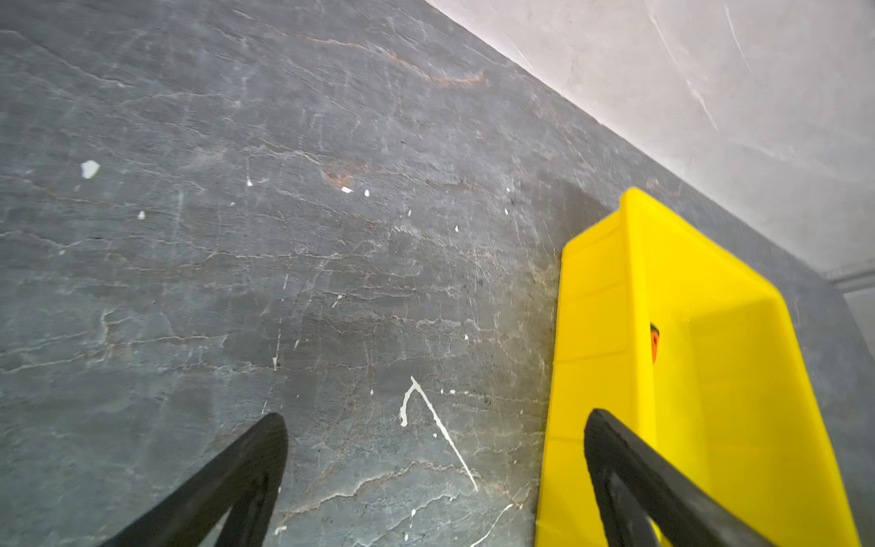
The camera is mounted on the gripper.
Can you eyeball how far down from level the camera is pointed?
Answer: 58°.
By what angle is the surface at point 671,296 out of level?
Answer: 77°.
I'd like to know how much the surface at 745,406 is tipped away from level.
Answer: 87°.
